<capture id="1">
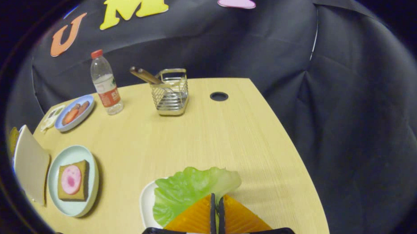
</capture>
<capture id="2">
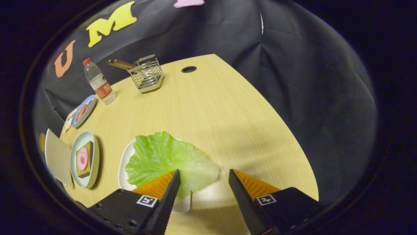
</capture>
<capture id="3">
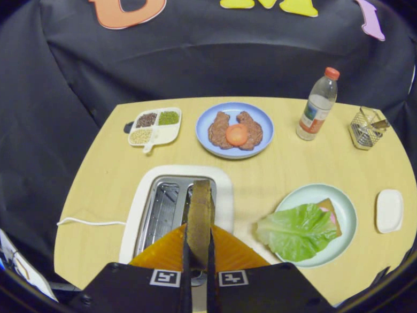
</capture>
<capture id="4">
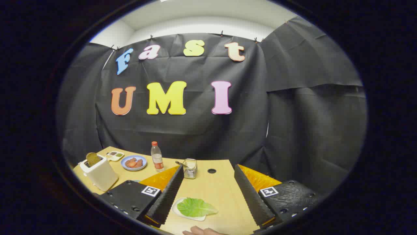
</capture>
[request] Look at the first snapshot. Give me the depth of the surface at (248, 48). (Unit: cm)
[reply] About 60.7 centimeters from the camera.
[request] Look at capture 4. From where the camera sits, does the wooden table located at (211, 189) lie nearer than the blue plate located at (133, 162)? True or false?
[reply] true
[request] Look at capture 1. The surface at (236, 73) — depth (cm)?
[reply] That's 70.2 centimeters.
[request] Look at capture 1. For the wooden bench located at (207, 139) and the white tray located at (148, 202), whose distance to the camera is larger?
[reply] The wooden bench lies farther out.
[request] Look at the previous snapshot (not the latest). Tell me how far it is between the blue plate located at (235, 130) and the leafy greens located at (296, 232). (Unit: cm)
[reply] Just about 31.3 centimeters.
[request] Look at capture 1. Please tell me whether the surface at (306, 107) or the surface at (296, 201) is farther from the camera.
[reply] My answer is the surface at (306, 107).
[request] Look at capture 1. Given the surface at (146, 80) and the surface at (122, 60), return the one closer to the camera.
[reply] The surface at (146, 80), I think.
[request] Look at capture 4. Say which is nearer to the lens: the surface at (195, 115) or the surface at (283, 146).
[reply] That's the surface at (283, 146).
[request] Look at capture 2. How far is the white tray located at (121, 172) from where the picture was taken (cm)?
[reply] I'd estimate 13.0 centimeters.
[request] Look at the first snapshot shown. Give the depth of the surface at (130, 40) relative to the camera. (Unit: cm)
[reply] That's 50.9 centimeters.
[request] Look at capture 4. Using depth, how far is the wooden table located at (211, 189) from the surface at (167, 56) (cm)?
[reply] Around 120.6 centimeters.
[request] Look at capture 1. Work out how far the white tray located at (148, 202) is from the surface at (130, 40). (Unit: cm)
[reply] About 72.8 centimeters.
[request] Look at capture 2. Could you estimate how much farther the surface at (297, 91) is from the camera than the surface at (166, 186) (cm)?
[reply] About 34.2 centimeters further away.
